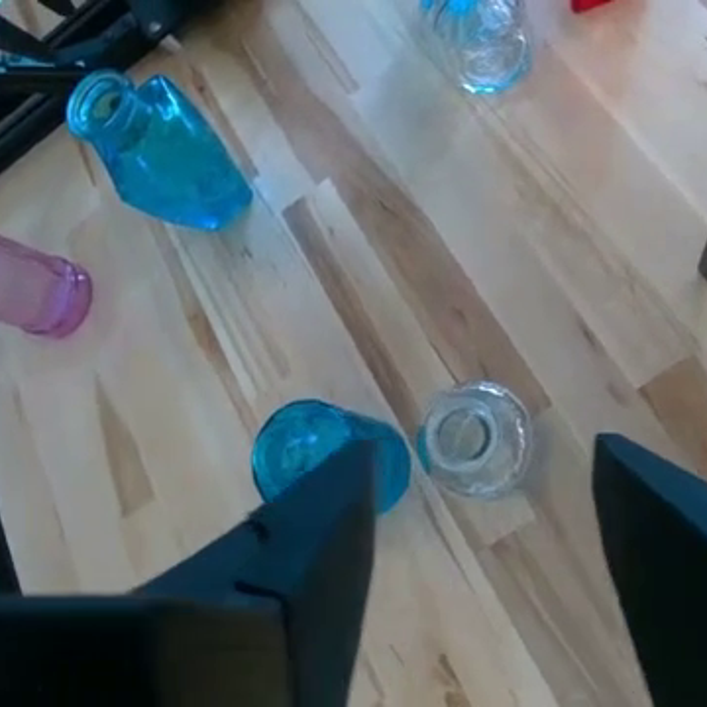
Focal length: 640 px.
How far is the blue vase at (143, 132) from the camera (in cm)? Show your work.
Actual size ≈ 12.4 cm
Edge pixels: (97, 70), (215, 228)
Size in pixels = √((215 - 97)² + (228 - 70)²) = 197 px
Depth = focal length · actual size / size in pixels = 640 · 12.4 / 197 = 40.3 cm
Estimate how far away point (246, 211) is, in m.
0.485
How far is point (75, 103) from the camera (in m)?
0.382
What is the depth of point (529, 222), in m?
0.414
